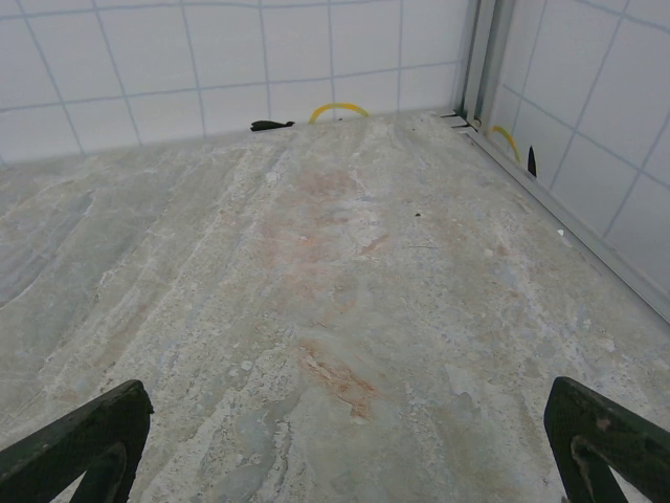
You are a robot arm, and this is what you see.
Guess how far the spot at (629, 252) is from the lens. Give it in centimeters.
It's about 33.1 cm away.
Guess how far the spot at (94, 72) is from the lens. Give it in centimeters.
It's about 39.7 cm away.
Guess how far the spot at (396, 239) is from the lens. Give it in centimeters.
It's about 29.1 cm away.
